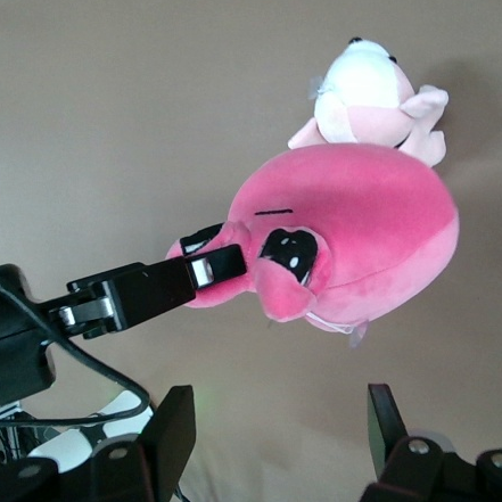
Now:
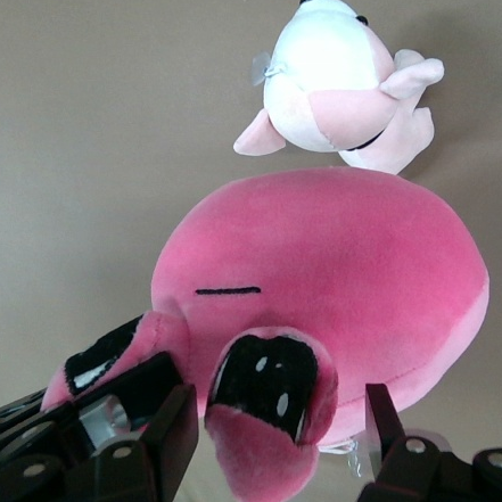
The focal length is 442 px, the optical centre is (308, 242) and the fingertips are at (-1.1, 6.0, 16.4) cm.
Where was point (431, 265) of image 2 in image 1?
[406, 203]
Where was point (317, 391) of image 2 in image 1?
[317, 262]
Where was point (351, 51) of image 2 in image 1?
[381, 80]
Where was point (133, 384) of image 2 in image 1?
[220, 255]
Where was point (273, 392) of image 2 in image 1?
[289, 254]
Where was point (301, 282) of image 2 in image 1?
[317, 206]
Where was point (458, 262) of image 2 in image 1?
[427, 204]
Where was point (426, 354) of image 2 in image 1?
[396, 259]
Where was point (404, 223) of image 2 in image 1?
[390, 176]
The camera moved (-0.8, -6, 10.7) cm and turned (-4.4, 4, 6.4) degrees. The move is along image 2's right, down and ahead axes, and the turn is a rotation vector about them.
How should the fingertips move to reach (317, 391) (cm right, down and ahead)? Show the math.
Match in image 1: (317, 262)
Lens distortion: small
Corrected for the turn = (317, 262) rotated by (4.4, -4, -6.4) degrees = (286, 229)
Shift in y = 229 - 391 = -162 px
Pixels from centre = 229 - 242 = -13 px
Depth = (focal length * move down - pixels from centre * move ahead) / shift = (442 * (-6) - (-13) * 10.7) / (-162) = (-2652 - (-139.1)) / (-162) = -2512.9 / (-162) = 15.5 cm
Right of the camera = (x - centre x) * depth / focal length = (317 - 308) * 15.5 / 442 = 0.3 cm
Down from the camera = (y - centre y) * depth / focal length = (391 - 242) * 15.5 / 442 = 5.2 cm
Offset = (right, down, depth) - fingertips = (0.3, 5.2, 15.5) - (-1.1, 6.0, 16.4) = (1.4, -0.8, -0.9) cm
Would closing now pinch that exact spot? yes
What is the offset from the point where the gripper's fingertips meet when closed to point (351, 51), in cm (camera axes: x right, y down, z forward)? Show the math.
Match in image 1: (381, 80)
Lens distortion: small
Corrected for the turn = (381, 80) rotated by (4.4, -4, -6.4) degrees = (331, 36)
Shift in x = 331 - 351 = -20 px
Pixels from centre = 331 - 308 = 23 px
Depth = (focal length * move right - pixels from centre * move ahead) / shift = (442 * (-0.8) - 23 * 10.7) / (-20) = (-353.6 - 246.1) / (-20) = -599.7 / (-20) = 30.0 cm
Right of the camera = (x - centre x) * depth / focal length = (351 - 308) * 30.0 / 442 = 2.9 cm
Down from the camera = (y - centre y) * depth / focal length = (51 - 242) * 30.0 / 442 = -13.0 cm
Offset = (right, down, depth) - fingertips = (2.9, -13.0, 30.0) - (-1.1, 6.0, 16.4) = (4.0, -19.0, 13.6) cm
Would closing now pinch that exact spot? no
